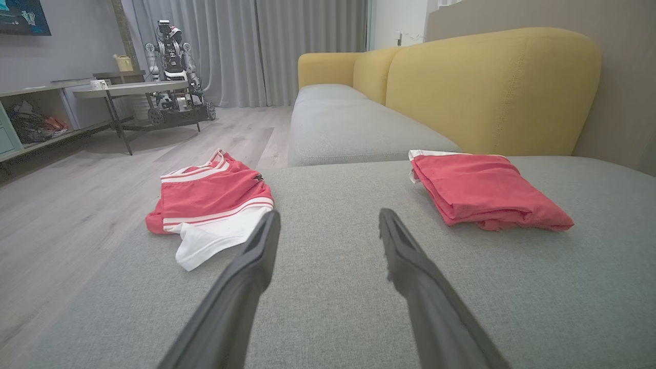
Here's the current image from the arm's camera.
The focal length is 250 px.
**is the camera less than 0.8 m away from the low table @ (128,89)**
No.

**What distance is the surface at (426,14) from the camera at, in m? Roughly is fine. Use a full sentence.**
Along the camera's viewing axis, the surface at (426,14) is 1.7 m out.

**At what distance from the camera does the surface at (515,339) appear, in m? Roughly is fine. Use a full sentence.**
The range from the camera to the surface at (515,339) is 0.2 m.

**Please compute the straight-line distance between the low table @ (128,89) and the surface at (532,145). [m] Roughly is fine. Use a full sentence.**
The estimated distance from the surface at (532,145) to the low table @ (128,89) is 2.3 m.

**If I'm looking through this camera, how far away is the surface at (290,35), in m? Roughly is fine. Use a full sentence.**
Looking through the camera, the surface at (290,35) is about 3.3 m away.

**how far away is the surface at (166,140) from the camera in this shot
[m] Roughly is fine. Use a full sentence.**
The camera is separated from the surface at (166,140) by 2.2 m.

